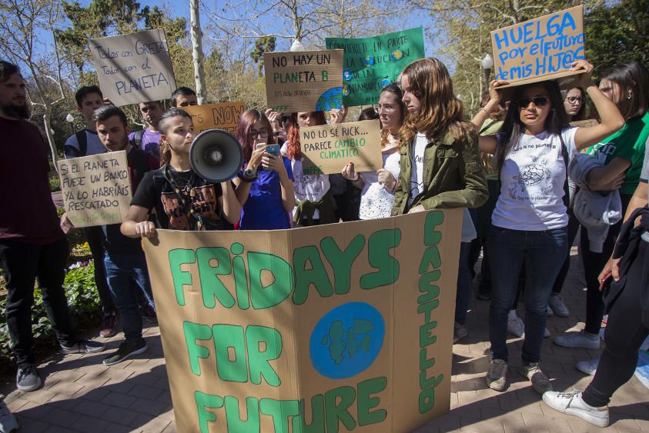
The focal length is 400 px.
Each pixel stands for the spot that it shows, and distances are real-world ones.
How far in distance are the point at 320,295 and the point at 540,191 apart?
158 cm

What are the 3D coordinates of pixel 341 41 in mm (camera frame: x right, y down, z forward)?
(162, -1695, 3922)

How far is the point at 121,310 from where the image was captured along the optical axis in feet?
10.8

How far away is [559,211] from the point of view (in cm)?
249

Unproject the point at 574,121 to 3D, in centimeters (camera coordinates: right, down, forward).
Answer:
(196, -74, 318)

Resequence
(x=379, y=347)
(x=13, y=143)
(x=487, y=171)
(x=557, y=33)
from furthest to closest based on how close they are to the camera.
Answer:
(x=487, y=171) → (x=13, y=143) → (x=557, y=33) → (x=379, y=347)

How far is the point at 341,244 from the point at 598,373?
71.3 inches

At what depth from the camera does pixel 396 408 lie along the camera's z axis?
2219 millimetres

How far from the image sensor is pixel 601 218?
9.48 ft

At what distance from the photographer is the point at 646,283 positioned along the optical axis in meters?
2.02

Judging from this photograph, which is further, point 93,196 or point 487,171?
point 487,171

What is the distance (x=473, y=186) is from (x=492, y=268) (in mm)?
678

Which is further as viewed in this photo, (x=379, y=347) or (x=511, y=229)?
(x=511, y=229)

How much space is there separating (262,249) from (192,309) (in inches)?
19.9

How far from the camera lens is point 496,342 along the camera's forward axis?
2.81m

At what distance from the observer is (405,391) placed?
2241 mm

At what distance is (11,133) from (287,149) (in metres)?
2.06

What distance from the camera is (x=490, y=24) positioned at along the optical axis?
55.3ft

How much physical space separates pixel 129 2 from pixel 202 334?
50.9 m

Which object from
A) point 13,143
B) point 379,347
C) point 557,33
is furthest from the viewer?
point 13,143

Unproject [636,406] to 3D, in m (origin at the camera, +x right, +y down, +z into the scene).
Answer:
(2.01, 1.23, 2.57)

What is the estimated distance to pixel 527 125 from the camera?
2528mm
